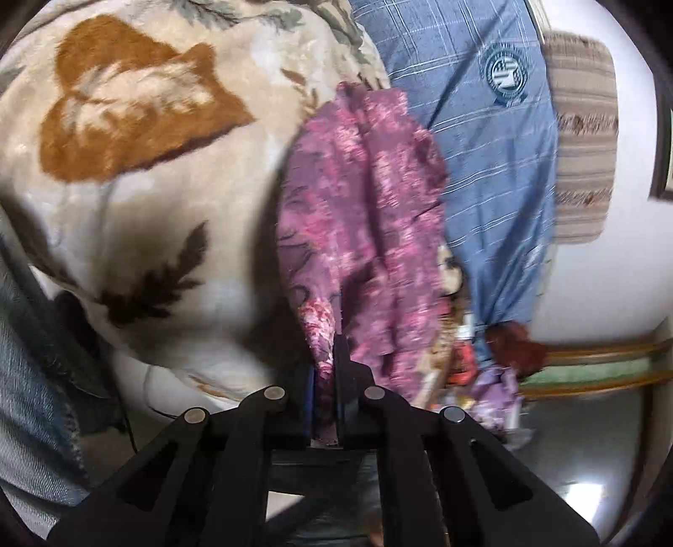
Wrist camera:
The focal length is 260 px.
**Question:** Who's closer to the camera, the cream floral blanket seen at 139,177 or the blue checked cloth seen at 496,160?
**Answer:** the cream floral blanket

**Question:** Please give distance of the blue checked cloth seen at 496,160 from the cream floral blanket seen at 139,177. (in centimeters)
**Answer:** 64.5cm

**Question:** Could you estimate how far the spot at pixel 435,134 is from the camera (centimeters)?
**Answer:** 43.8cm

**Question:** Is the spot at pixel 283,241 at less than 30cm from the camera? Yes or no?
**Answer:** yes

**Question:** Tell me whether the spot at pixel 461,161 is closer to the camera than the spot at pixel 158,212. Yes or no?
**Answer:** no

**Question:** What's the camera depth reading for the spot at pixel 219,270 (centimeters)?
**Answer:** 14.4cm

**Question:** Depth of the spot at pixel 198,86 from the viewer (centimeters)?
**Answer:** 10.4cm

